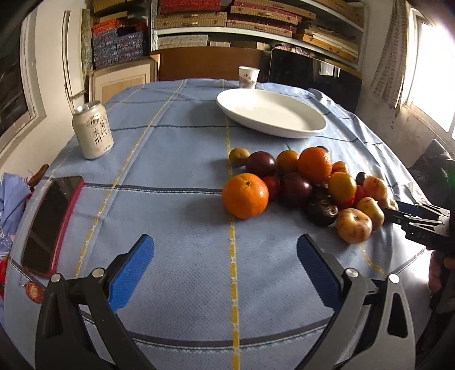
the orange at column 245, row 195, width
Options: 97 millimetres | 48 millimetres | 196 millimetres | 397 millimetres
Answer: 48 millimetres
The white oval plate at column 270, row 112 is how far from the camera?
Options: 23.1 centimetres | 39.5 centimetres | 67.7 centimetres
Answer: 39.5 centimetres
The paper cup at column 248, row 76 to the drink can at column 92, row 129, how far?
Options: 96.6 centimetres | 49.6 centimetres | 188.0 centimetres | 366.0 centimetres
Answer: 49.6 centimetres
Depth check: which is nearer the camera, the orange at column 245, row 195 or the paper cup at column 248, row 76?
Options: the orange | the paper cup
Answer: the orange
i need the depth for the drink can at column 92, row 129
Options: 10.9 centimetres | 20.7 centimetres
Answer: 20.7 centimetres
